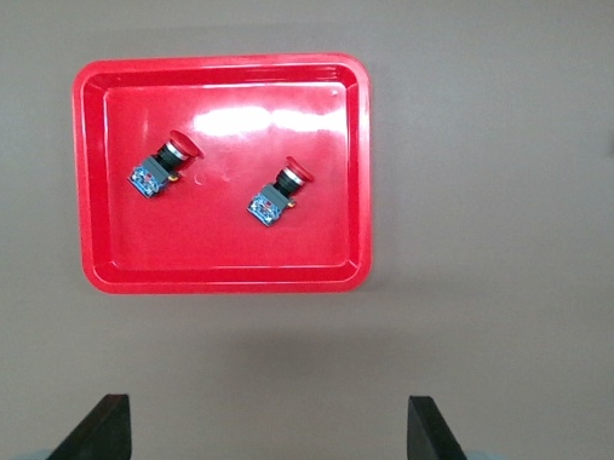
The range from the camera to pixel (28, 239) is 0.561 m.
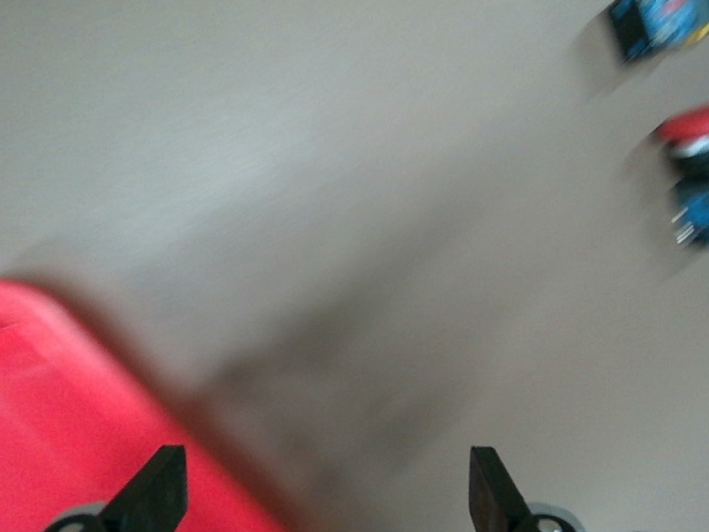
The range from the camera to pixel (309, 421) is 0.249 m.
